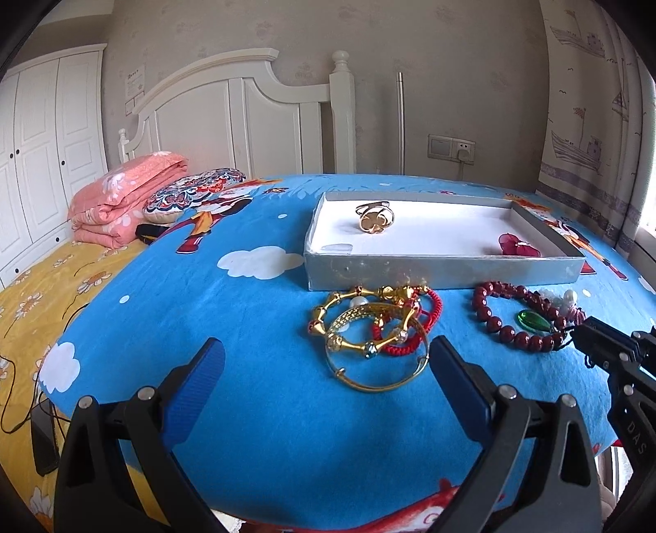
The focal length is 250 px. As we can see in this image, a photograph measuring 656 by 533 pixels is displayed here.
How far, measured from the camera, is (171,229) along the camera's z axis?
345 millimetres

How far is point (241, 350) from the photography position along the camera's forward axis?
15.1 centimetres

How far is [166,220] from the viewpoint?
0.629 m

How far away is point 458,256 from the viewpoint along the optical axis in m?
0.174

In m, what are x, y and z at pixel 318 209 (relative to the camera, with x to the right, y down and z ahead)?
(-0.009, -0.067, 0.279)

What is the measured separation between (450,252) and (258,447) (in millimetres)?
236

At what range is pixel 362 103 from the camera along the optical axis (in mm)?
768

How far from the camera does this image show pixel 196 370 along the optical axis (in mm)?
82

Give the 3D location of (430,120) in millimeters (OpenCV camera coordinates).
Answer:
(363, -526, 727)

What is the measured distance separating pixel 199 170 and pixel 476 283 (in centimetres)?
125.9

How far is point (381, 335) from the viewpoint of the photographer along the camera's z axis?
0.155 metres

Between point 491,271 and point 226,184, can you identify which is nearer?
point 491,271

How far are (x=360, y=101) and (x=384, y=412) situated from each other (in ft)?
3.109

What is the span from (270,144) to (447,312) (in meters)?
0.962

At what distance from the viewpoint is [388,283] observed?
19.1 cm

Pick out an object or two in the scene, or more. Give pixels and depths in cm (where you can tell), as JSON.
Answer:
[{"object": "gold ring", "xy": [374, 214]}, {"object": "grey tray", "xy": [443, 273], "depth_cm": 18.2}, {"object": "blue-covered table", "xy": [245, 329], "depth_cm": 16.8}]

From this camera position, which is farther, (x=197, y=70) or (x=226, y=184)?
(x=197, y=70)

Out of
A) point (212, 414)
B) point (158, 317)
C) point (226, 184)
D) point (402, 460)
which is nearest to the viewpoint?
point (402, 460)
